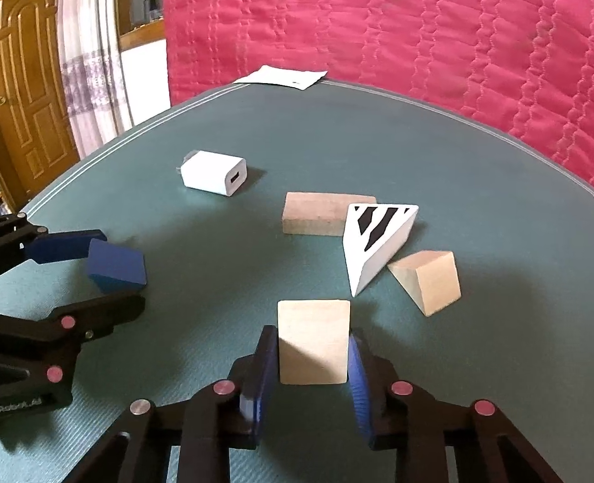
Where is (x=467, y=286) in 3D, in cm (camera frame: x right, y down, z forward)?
(10.4, 2.6, 14.9)

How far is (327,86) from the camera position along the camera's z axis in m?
0.430

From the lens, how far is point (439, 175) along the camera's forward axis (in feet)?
0.774

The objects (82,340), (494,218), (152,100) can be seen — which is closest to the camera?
(82,340)

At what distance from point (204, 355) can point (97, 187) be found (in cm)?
22.6

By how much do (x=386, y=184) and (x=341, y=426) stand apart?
184 millimetres

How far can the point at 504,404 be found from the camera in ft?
0.314

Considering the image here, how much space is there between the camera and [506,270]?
0.156 metres

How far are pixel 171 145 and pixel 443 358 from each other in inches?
12.46

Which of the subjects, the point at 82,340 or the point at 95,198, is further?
the point at 95,198

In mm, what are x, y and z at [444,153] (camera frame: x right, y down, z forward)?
(161, -100, 271)

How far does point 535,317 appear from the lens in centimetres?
12.9

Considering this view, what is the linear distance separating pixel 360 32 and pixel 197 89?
1.620 feet

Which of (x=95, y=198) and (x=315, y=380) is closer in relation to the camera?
(x=315, y=380)

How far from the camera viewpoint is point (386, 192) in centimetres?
21.3

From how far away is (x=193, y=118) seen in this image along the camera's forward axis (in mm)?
336

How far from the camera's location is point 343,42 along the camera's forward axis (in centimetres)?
43.8

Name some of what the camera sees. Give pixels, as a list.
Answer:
- pale patterned curtain (86, 52)
- carved wooden door (27, 88)
